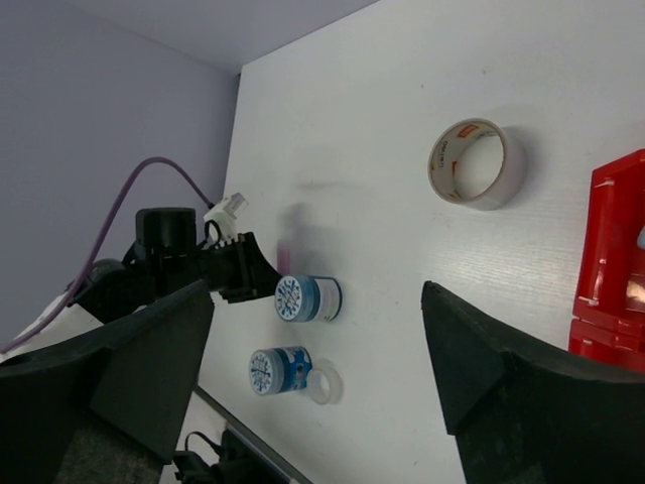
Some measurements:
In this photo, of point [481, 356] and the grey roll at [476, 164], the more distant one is the grey roll at [476, 164].
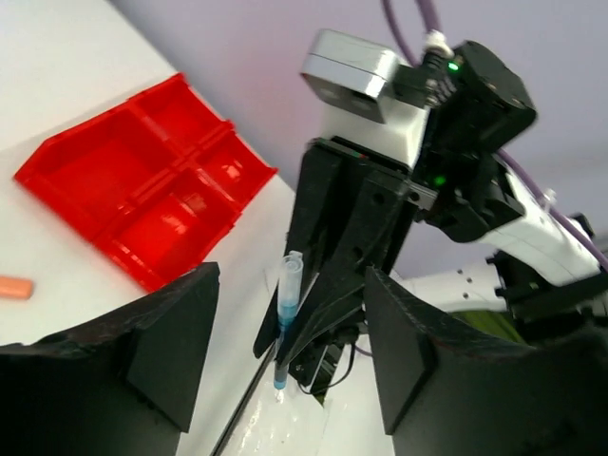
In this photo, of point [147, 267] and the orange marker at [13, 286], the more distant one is point [147, 267].
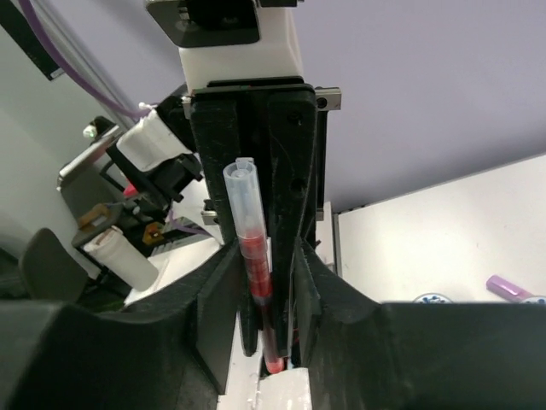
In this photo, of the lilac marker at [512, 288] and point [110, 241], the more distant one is point [110, 241].
